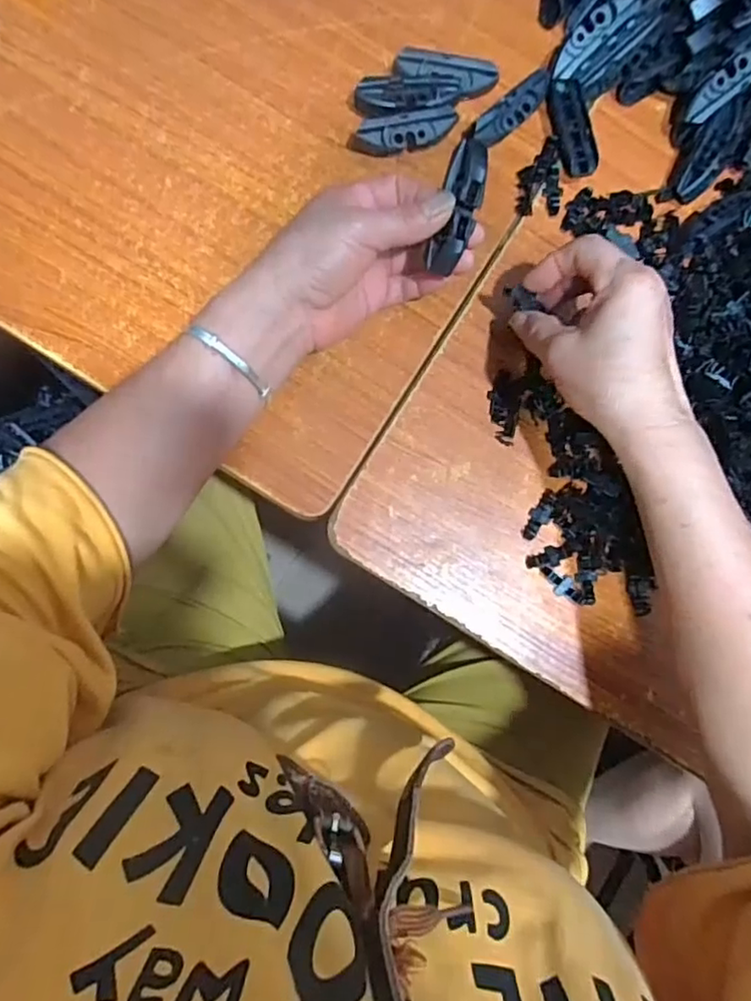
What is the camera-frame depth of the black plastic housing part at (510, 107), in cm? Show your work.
Edge pixels: (473, 137), (549, 74)
Actual size parallel to the image plane ≈ 6.9 cm
Size in pixels = sqrt((549 - 473)^2 + (137 - 74)^2) = 99 px
Focal length ≈ 610 px
Depth = focal length * actual size / size in pixels = 610 * 6.9 / 99 = 42.5 cm
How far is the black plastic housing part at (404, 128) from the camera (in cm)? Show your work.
Edge pixels: (350, 141), (457, 122)
Actual size parallel to the image plane ≈ 7.5 cm
Size in pixels = sqrt((457 - 350)^2 + (141 - 122)^2) = 109 px
Depth = focal length * actual size / size in pixels = 610 * 7.5 / 109 = 42.0 cm
